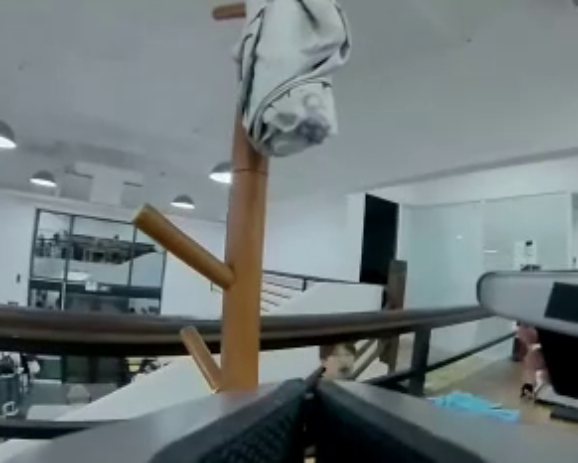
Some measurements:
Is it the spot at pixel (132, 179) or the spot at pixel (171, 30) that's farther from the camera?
The spot at pixel (132, 179).
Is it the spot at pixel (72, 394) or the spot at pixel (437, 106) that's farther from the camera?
The spot at pixel (72, 394).
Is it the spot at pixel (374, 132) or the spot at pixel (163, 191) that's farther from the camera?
The spot at pixel (163, 191).
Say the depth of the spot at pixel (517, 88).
Around 236 centimetres.
